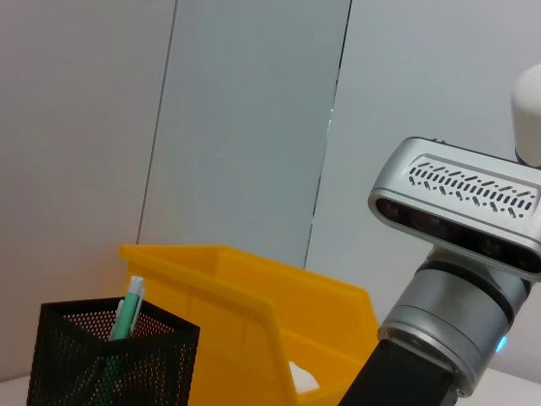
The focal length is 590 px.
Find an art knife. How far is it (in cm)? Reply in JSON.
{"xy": [126, 315], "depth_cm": 39.4}
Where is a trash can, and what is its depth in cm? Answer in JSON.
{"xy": [240, 328], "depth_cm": 45.3}
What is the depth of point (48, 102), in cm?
49.8
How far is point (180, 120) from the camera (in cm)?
64.1
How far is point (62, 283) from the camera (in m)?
0.542
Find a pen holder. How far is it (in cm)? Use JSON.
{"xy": [109, 359], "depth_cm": 32.7}
